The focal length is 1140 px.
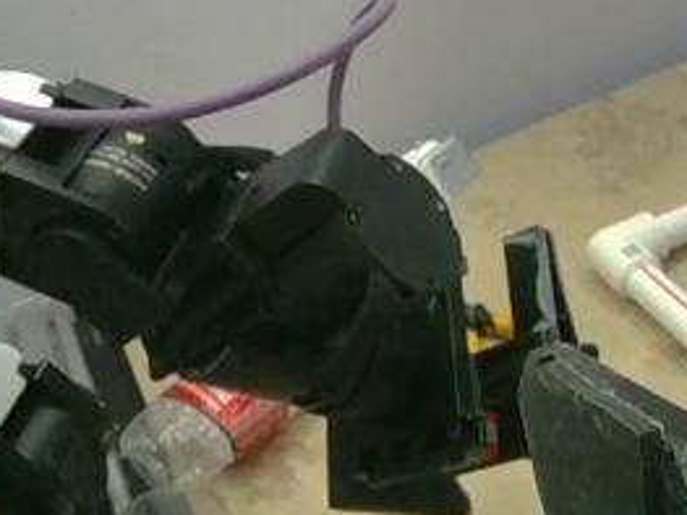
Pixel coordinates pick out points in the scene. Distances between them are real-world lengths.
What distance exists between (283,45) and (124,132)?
1.448 ft

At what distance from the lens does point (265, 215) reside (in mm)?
393

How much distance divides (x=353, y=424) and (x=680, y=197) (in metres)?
0.485

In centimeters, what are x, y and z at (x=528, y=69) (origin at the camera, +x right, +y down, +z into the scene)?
(14.6, -15.2, 93.0)

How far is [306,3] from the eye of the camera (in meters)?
0.824

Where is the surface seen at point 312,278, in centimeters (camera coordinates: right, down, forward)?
(-1.2, 0.7, 40.1)

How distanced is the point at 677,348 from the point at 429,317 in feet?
1.240

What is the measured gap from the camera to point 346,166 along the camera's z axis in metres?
0.399

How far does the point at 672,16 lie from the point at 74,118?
2.250 feet

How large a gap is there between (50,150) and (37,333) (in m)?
0.449

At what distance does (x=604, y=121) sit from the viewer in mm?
969

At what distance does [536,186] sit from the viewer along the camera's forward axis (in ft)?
3.001

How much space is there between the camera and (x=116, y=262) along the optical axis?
395 mm

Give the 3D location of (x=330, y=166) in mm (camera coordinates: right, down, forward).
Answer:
(-6, -32, 394)

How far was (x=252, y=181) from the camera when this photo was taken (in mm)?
410

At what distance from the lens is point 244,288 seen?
40.0cm

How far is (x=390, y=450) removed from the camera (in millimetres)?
479
